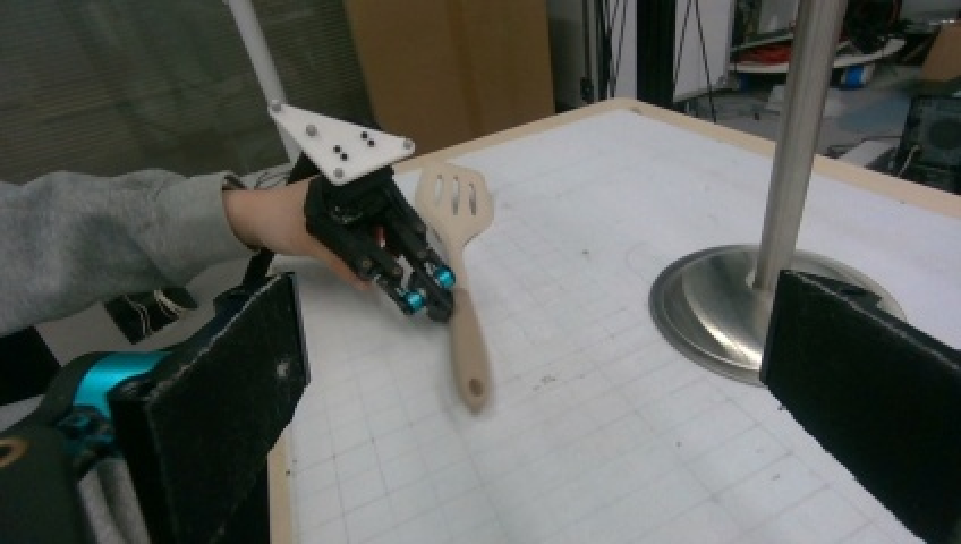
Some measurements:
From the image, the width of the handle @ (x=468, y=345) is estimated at 23 millimeters.
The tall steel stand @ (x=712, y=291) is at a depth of 334 millimeters.
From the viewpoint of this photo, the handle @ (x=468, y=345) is 317 millimeters away.
